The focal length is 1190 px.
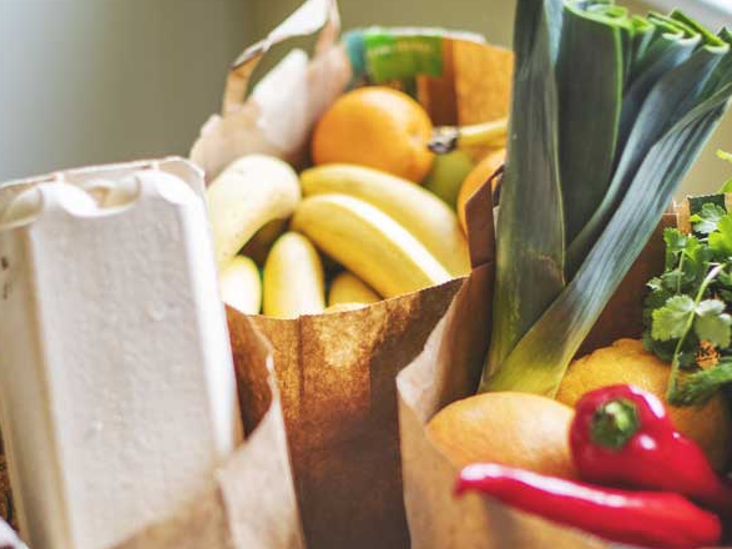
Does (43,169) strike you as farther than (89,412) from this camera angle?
Yes

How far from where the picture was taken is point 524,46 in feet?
2.41

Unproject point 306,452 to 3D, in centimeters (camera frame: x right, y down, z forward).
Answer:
(-4, 12, 79)

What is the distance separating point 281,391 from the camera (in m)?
0.77

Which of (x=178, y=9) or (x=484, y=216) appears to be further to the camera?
(x=178, y=9)

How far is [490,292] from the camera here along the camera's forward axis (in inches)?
31.2

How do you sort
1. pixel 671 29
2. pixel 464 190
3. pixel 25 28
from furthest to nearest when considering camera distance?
pixel 25 28
pixel 464 190
pixel 671 29

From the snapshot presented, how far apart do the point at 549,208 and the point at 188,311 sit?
9.3 inches

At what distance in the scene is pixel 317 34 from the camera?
1773 mm

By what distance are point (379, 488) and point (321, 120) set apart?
0.41 metres

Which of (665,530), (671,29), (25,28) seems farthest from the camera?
(25,28)

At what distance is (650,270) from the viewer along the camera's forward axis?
805 mm

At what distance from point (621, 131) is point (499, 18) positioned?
2.44 ft

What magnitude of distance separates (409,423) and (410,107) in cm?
48

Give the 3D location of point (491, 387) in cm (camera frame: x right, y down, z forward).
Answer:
(8, 7, 78)

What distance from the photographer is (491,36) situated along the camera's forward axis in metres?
1.47

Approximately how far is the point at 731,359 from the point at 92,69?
1.17 meters

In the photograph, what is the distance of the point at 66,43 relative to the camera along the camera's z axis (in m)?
1.60

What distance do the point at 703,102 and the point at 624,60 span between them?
5 cm

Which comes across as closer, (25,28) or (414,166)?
(414,166)

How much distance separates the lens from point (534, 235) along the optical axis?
2.47 feet

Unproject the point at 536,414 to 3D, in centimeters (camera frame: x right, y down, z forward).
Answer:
(10, 8, 68)

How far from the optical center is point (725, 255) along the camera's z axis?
744 mm
